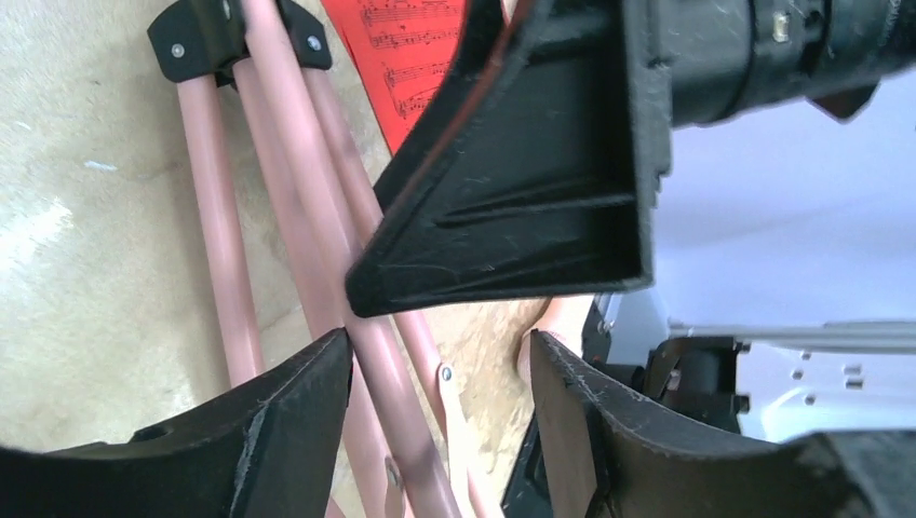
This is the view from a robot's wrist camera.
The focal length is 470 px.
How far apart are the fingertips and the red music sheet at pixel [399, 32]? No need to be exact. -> around 23 cm
